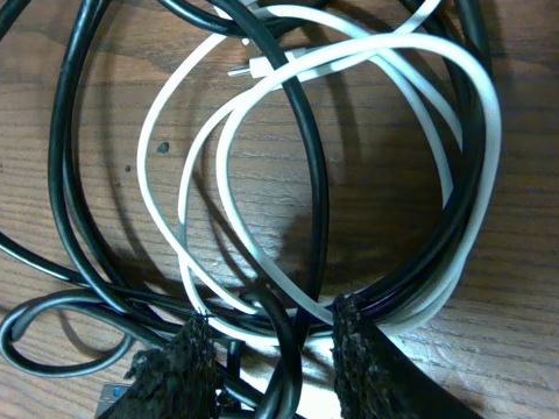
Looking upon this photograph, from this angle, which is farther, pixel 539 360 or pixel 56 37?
pixel 56 37

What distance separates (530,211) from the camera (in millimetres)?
102

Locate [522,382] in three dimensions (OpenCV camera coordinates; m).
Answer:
(0.067, 0.048, 0.107)

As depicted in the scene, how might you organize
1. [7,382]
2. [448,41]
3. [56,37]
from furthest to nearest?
[7,382]
[56,37]
[448,41]

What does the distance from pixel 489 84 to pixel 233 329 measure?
9.9 centimetres

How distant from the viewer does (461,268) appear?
0.337 ft

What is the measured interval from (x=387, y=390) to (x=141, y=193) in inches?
4.25

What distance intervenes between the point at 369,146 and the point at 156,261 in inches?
3.36

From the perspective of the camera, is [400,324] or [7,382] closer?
[400,324]

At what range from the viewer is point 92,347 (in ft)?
0.50

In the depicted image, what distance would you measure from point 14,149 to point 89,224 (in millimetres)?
51

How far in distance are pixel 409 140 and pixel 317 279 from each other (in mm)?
48

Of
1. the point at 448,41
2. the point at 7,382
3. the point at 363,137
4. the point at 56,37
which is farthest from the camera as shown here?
the point at 7,382

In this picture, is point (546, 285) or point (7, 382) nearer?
point (546, 285)

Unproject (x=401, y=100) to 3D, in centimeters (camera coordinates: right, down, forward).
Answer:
(3.4, -3.1, 10.8)

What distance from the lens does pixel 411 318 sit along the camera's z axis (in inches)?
4.15

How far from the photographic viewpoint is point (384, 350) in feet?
0.23

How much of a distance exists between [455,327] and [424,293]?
1.6cm

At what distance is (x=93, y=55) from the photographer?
137 millimetres

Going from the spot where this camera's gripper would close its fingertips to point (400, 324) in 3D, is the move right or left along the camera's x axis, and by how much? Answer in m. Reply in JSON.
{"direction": "right", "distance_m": 0.038}

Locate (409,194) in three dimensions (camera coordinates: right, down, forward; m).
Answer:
(0.037, -0.004, 0.110)

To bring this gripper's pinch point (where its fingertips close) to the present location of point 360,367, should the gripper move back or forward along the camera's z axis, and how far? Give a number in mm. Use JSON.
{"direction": "back", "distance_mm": 24}

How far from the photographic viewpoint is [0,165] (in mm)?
158

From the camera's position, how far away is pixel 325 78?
114 mm

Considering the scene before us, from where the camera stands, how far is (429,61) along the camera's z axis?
10.5cm

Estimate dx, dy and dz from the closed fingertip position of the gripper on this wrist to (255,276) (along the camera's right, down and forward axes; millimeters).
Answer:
(-3, -12, 32)

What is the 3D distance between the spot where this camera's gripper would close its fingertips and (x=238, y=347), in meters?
0.04
